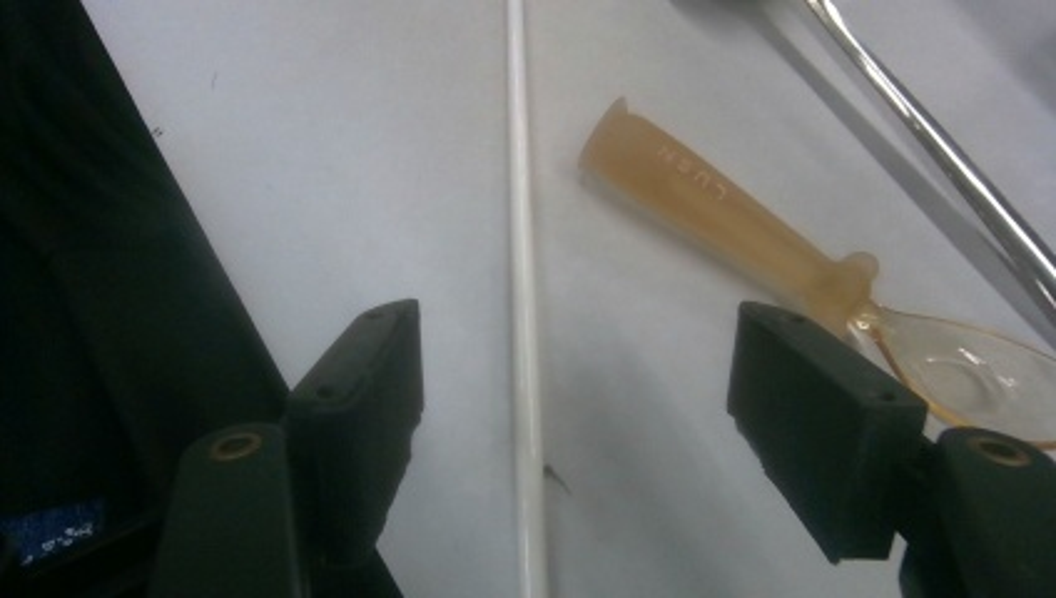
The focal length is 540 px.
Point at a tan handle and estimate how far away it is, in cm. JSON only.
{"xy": [636, 155], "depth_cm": 13.5}
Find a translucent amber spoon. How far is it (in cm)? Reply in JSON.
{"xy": [980, 377], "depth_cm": 13.7}
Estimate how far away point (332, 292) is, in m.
0.147
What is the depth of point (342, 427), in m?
0.066
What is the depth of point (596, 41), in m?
0.160
